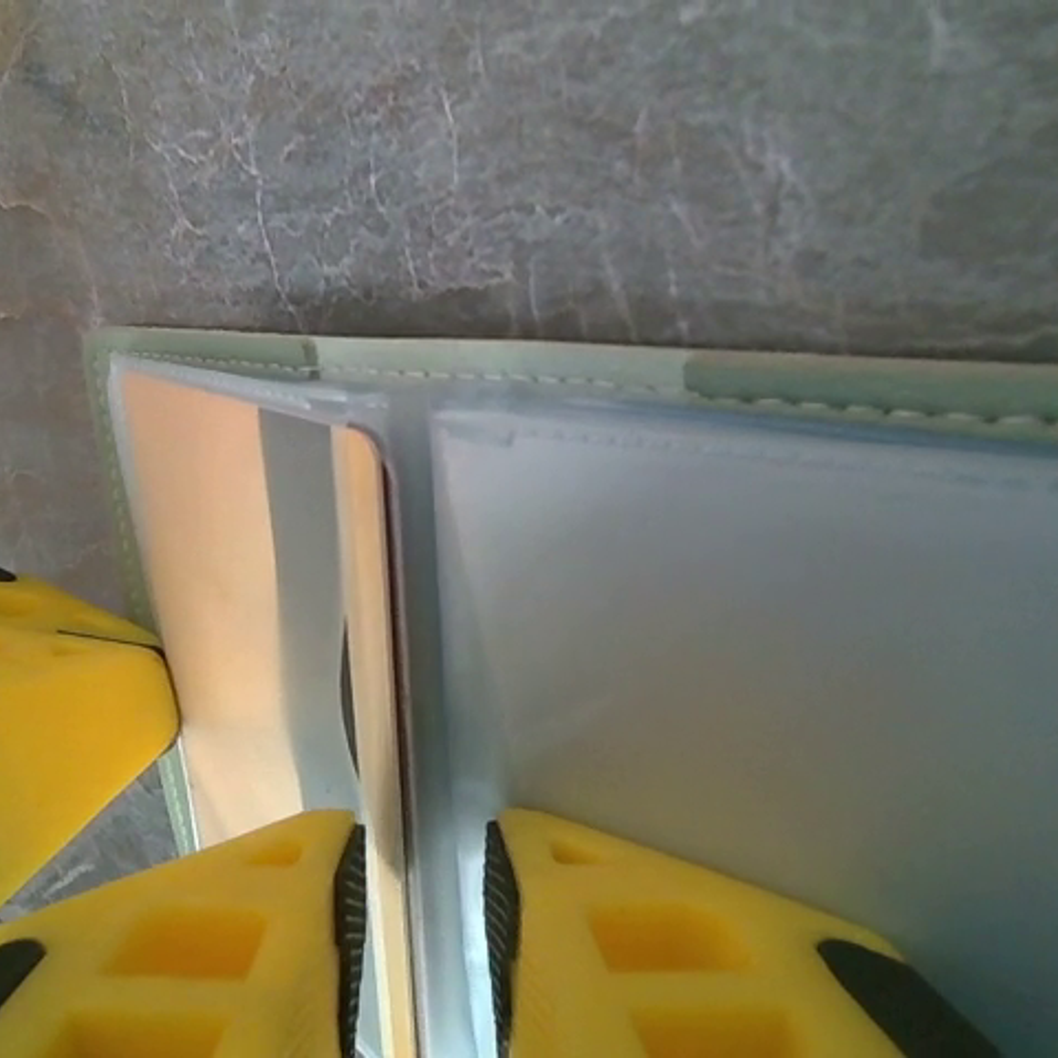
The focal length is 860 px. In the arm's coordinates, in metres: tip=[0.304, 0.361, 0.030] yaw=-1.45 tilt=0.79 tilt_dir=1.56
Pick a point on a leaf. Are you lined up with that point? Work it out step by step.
Leaf: at (230, 596)
Spot straight below the gripper: (463, 821)
Offset right in the image: about -0.044 m
Offset up in the image: about 0.013 m
Image right, in the arm's axes = (cos(yaw), sin(yaw)) = (cos(-1.45), sin(-1.45)) = (0.121, -0.993)
Image up, in the arm's axes = (-sin(yaw), cos(yaw)) = (0.993, 0.121)
Move = offset right * image right + offset up * image up = -0.044 * (0.121, -0.993) + 0.013 * (0.993, 0.121) = (0.008, 0.045) m
Goal = tip + move = (0.304, 0.361) + (0.008, 0.045) = (0.312, 0.406) m
Distance to move = sqrt(0.008^2 + 0.045^2) = 0.046 m
Lined up (within 0.02 m)? 0.046 >= 0.02, so no
